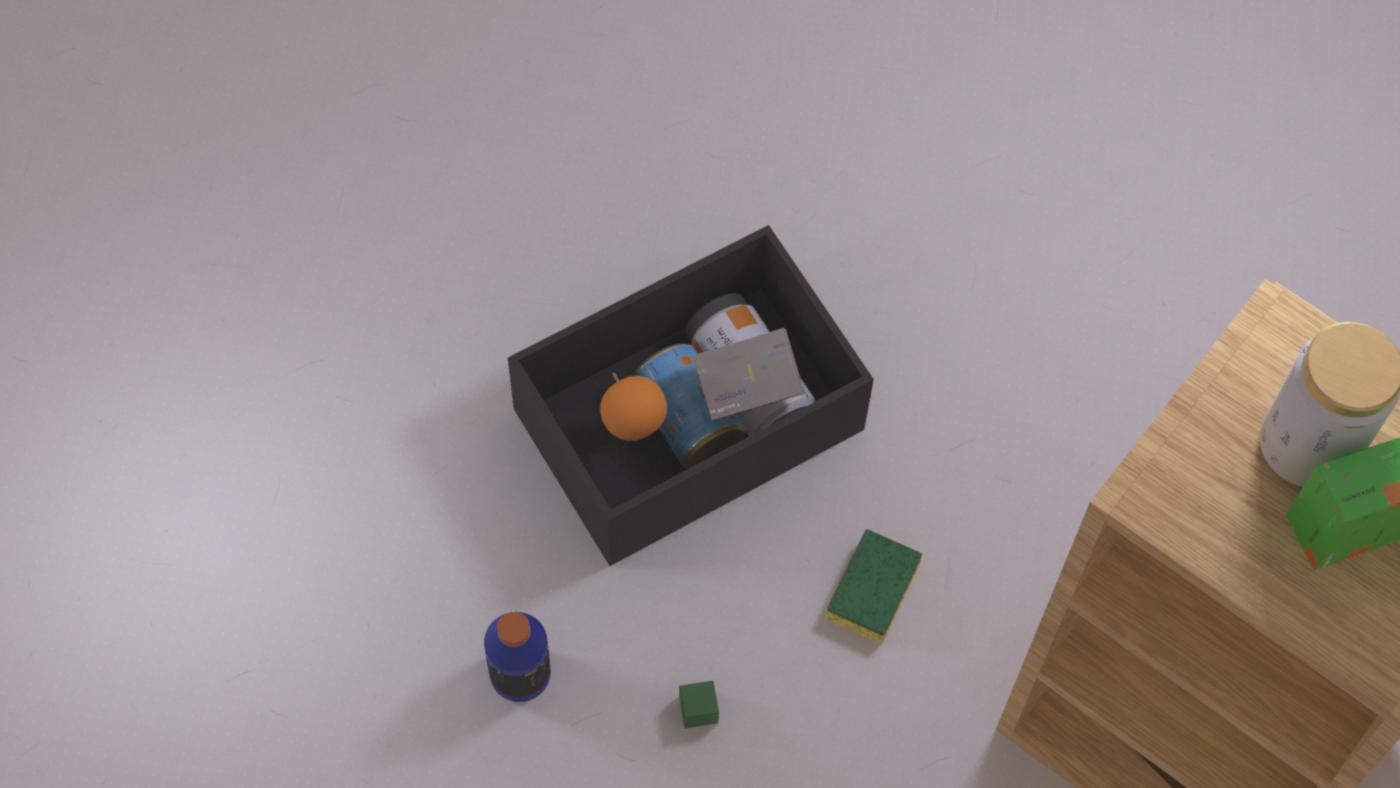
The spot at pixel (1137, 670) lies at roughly 2.21 m from the camera.
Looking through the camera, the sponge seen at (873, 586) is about 2.42 m away.
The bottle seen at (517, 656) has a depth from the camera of 2.30 m.
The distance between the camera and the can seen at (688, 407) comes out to 2.45 m.
